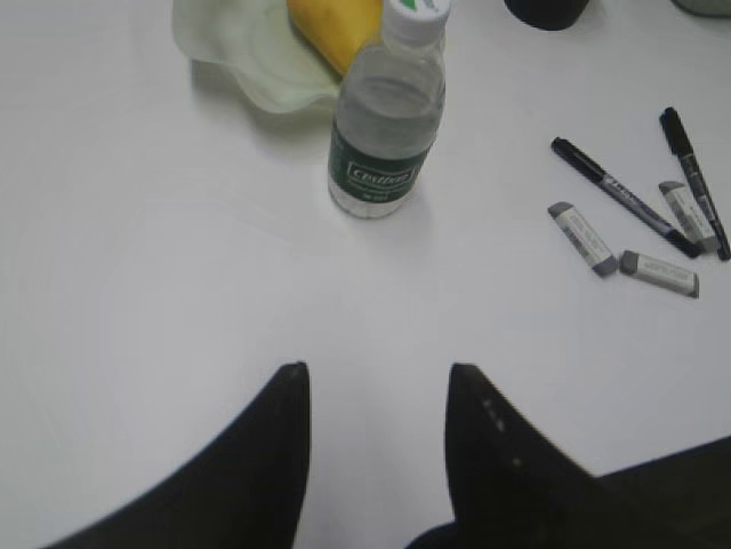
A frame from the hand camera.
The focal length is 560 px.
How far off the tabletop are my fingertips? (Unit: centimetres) 22.9 cm
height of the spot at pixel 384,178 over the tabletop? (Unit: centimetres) 5.5 cm
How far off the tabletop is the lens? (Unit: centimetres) 35.0 cm
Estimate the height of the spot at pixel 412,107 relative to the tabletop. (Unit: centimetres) 11.5 cm
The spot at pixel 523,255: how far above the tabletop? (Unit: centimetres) 0.0 cm
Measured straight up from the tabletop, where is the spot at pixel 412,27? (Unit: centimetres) 16.1 cm
